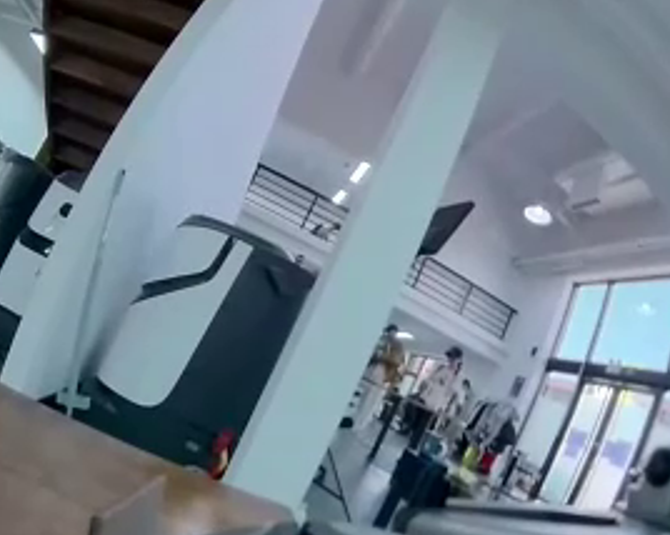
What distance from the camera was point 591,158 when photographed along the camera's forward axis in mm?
5553

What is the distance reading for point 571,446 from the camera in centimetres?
570.8

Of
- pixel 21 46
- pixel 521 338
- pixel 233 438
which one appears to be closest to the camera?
pixel 233 438

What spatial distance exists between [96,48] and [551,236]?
783.4 centimetres

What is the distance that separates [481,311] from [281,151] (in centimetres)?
487.9

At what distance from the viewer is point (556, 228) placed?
7.154 m

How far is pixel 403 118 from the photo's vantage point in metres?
1.222

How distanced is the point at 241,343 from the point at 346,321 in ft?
1.670

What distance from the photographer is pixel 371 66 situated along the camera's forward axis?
5463 millimetres

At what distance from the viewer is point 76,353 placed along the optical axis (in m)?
1.030

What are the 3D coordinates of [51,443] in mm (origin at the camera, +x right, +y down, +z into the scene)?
(-393, 234, 397)

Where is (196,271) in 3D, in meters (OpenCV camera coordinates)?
(-0.535, 0.005, 1.406)

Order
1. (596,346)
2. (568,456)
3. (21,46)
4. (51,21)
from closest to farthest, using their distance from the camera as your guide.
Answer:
(51,21) < (21,46) < (568,456) < (596,346)

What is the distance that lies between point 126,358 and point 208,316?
14.70 inches

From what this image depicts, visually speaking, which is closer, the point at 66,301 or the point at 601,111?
the point at 66,301

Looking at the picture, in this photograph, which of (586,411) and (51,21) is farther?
(586,411)

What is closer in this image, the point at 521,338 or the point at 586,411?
the point at 586,411

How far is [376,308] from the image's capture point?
1.078 meters

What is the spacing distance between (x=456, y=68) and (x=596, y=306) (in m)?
7.433

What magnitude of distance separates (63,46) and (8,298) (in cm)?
183.2

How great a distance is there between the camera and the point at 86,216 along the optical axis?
1.096m

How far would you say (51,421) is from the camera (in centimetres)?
45.8

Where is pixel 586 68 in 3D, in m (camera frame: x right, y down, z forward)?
(1.167, -0.952, 1.570)
